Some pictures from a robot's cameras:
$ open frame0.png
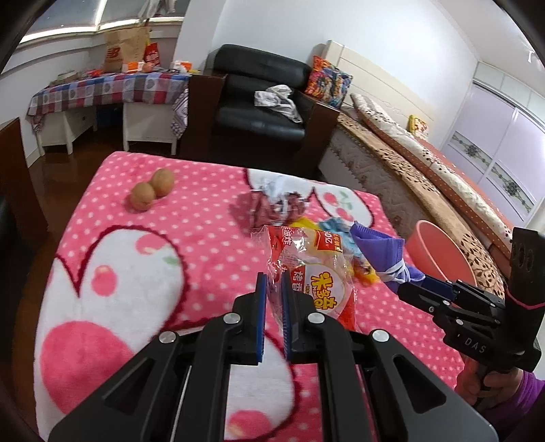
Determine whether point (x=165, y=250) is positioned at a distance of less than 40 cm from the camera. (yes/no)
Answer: Yes.
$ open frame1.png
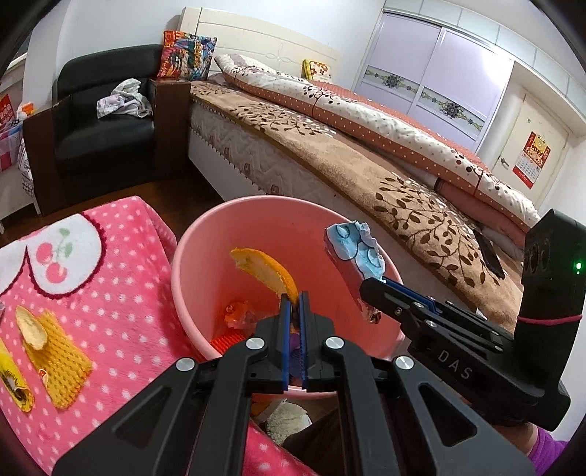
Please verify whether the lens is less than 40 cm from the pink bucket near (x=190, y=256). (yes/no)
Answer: Yes.
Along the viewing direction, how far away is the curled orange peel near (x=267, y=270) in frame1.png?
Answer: 13.8 cm.
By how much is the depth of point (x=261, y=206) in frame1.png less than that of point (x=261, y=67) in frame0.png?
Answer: 98.7 cm.
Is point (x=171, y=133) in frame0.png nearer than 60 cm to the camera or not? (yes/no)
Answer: No.
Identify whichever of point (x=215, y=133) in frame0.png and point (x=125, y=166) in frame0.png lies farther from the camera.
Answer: Point (x=215, y=133) in frame0.png.
